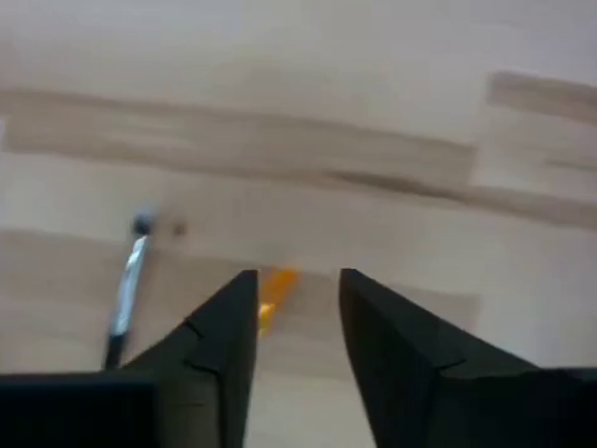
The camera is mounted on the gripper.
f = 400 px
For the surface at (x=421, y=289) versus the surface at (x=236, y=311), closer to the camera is the surface at (x=236, y=311).
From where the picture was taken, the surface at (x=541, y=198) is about 6 in away.
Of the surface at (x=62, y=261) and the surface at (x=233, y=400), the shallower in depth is the surface at (x=233, y=400).
